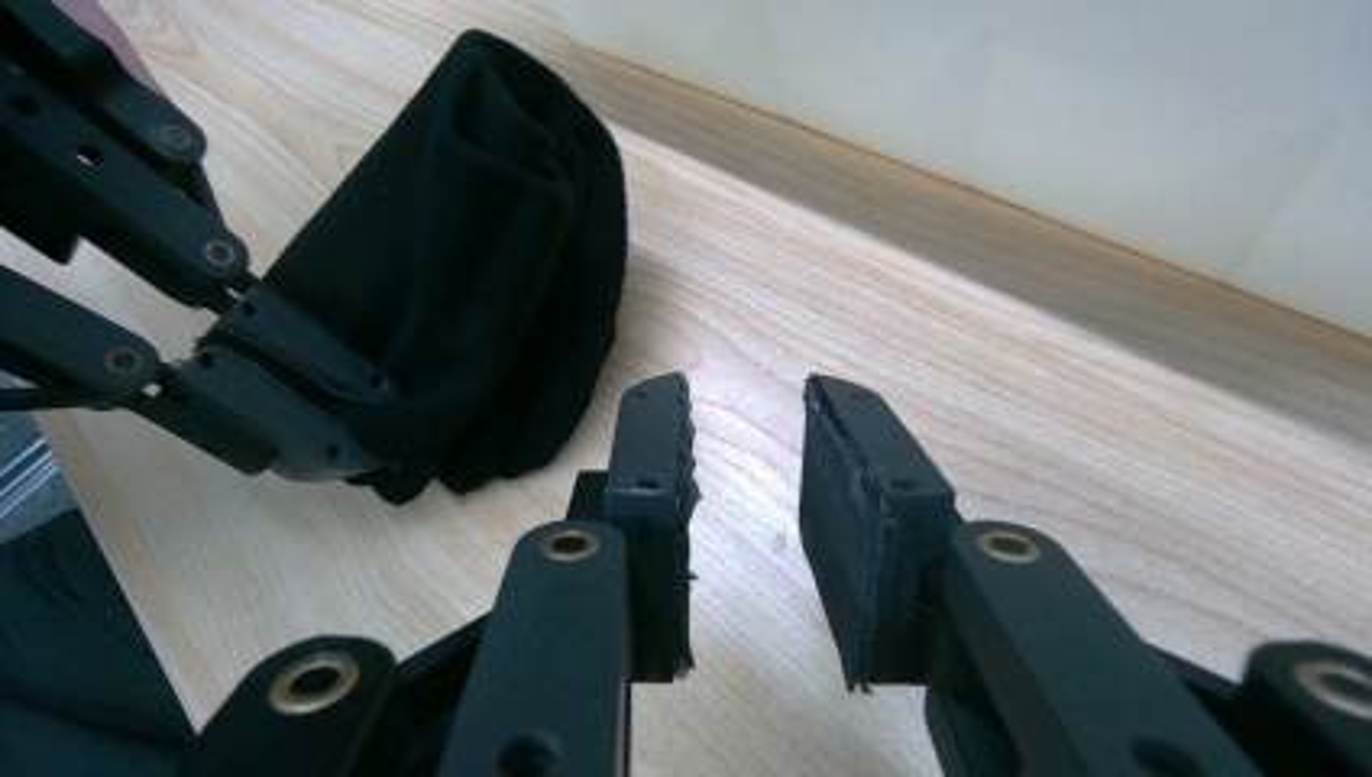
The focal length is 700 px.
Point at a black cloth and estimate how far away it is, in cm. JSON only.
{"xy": [454, 260], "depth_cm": 13.9}
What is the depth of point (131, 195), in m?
0.12
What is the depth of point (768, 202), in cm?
19.1
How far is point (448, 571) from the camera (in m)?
0.15
